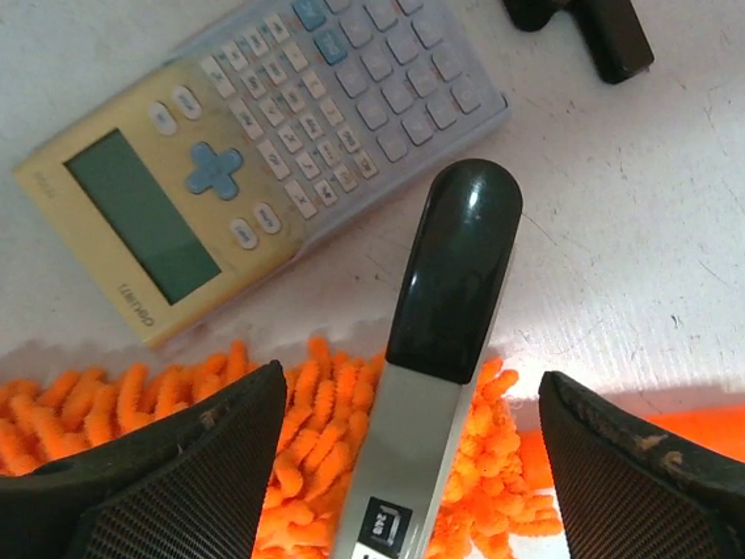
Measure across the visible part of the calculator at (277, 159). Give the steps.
Actual size ≈ 8.0 cm
Edges: (195, 35), (327, 234)
Size in pixels = √((327 − 195)² + (234 − 35)²) = 239 px
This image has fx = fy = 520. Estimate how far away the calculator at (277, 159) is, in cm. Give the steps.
Depth = focal length × actual size ÷ size in pixels = 520 × 8.0 ÷ 239 = 17.4 cm
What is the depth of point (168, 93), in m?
0.175
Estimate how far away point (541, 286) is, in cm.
21.6
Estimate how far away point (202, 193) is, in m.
0.182
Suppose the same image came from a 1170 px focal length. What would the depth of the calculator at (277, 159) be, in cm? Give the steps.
Depth = focal length × actual size ÷ size in pixels = 1170 × 8.0 ÷ 239 = 39.2 cm
